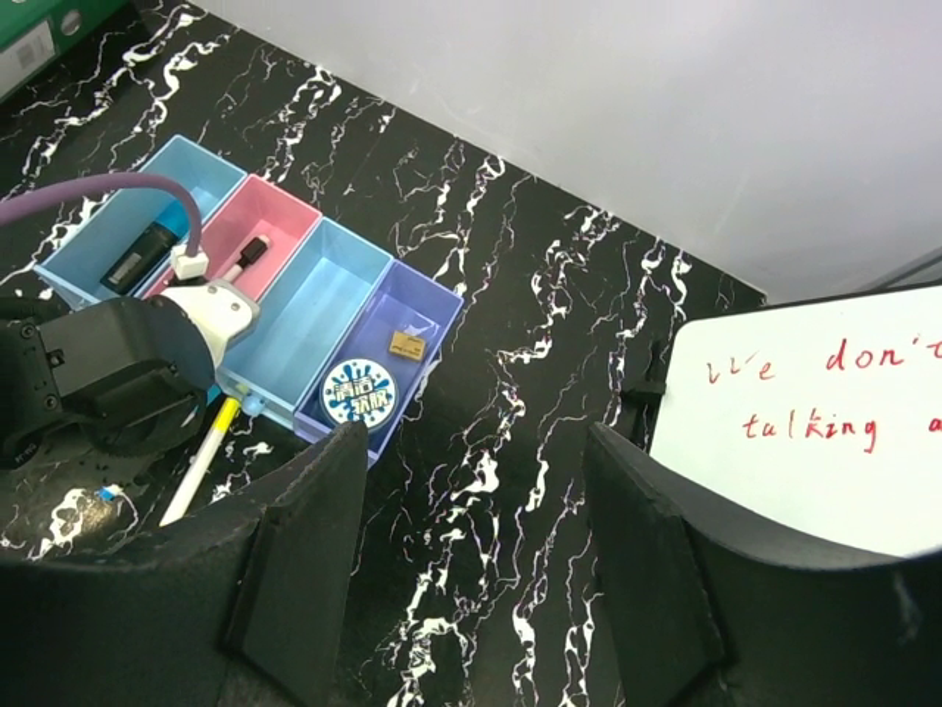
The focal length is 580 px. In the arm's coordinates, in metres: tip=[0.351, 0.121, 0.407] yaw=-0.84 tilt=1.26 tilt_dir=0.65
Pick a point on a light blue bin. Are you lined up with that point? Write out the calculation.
Light blue bin: at (312, 305)
Where the gripper would land, going straight down: (363, 545)
Gap right in the image ≈ -0.064 m
Gap up in the image ≈ 0.220 m
Image right, in the arm's axes = (cos(yaw), sin(yaw)) = (cos(-0.84), sin(-0.84)) = (0.667, -0.745)
Image up, in the arm's axes = (-sin(yaw), cos(yaw)) = (0.745, 0.667)
Move = gap right * image right + gap up * image up = -0.064 * (0.667, -0.745) + 0.220 * (0.745, 0.667) = (0.121, 0.194) m
Target = tip + move = (0.351, 0.121) + (0.121, 0.194) = (0.472, 0.315) m
Length of the move = sqrt(0.121^2 + 0.194^2) = 0.229 m
Lined up (within 0.02 m)? 0.229 >= 0.02, so no
